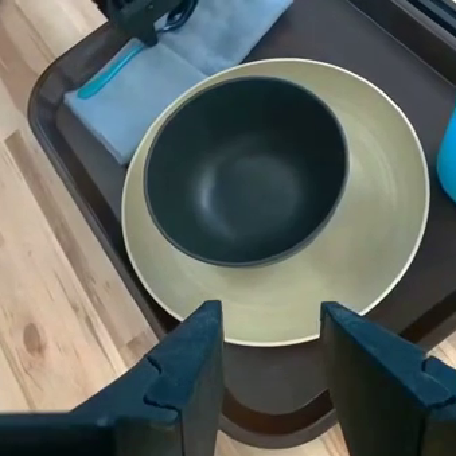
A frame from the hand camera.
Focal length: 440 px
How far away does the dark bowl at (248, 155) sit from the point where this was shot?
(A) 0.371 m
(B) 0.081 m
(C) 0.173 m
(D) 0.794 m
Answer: (A) 0.371 m
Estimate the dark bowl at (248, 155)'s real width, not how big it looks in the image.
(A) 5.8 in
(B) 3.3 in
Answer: (A) 5.8 in
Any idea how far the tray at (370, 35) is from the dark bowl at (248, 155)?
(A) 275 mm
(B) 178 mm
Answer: (B) 178 mm
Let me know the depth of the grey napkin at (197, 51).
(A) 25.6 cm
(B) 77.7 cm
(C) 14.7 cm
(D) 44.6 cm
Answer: (D) 44.6 cm
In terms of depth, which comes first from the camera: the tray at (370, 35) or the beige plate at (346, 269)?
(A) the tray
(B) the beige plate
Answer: (B) the beige plate
